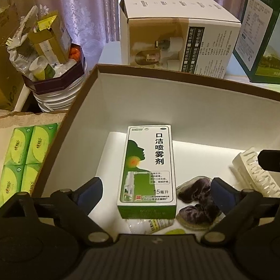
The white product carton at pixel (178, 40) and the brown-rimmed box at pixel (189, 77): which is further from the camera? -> white product carton
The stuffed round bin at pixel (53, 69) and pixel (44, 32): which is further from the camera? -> stuffed round bin at pixel (53, 69)
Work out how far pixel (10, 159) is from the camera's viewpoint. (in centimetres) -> 45.6
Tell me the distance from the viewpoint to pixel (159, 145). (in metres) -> 0.218
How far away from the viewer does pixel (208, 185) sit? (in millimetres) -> 195
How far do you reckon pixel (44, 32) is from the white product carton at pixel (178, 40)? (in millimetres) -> 600
